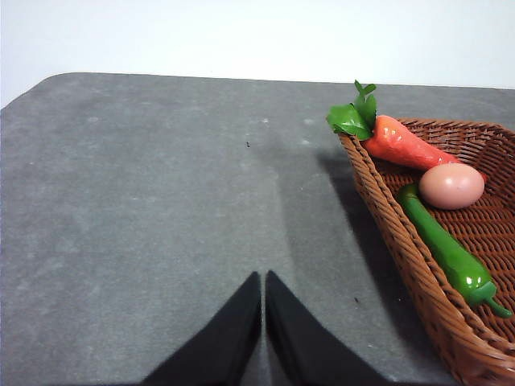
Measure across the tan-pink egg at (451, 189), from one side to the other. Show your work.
Actual size ≈ 4.5 cm
Edge pixels: (451, 162), (451, 209)
Size in pixels = 209 - 162 = 47 px
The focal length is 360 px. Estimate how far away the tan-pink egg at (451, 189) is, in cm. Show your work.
Depth = focal length * actual size / size in pixels = 360 * 4.5 / 47 = 34.5 cm
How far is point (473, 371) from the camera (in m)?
0.192
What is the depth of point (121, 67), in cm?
69.0
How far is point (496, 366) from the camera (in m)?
0.167
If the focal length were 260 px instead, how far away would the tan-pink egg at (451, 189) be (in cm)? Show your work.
Depth = focal length * actual size / size in pixels = 260 * 4.5 / 47 = 24.9 cm
